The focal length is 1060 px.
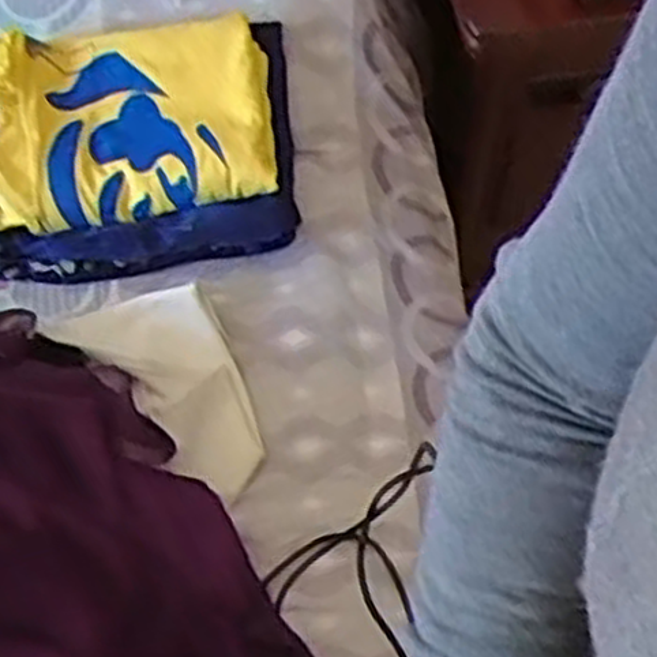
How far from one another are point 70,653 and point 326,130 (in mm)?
549

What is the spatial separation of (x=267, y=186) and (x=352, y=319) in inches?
5.55

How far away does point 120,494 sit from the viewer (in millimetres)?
755

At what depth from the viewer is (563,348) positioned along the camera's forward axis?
1.200 ft

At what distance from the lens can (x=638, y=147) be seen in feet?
0.959

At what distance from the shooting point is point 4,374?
784 millimetres

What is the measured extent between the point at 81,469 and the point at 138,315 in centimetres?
20.3

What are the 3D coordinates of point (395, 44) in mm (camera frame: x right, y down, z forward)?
(63, -264, 1006)

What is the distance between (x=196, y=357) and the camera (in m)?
0.891

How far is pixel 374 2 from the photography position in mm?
984

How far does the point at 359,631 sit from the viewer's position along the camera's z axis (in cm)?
80.1

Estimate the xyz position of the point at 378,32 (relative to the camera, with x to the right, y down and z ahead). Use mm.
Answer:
(46, -270, 988)

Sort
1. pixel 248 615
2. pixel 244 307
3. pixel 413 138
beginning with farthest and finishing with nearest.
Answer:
pixel 413 138, pixel 244 307, pixel 248 615

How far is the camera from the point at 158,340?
89.8 cm

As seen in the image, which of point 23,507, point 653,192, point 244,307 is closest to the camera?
point 653,192

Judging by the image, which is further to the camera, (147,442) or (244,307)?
(244,307)

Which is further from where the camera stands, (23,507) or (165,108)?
(165,108)

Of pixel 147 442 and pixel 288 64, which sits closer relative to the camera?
pixel 147 442

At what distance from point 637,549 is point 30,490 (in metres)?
0.580

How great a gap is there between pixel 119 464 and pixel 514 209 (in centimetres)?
52.1

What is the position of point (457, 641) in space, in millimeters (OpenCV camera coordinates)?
(48, 117, 388)

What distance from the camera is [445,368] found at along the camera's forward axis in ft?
3.031

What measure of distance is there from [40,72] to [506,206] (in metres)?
0.465
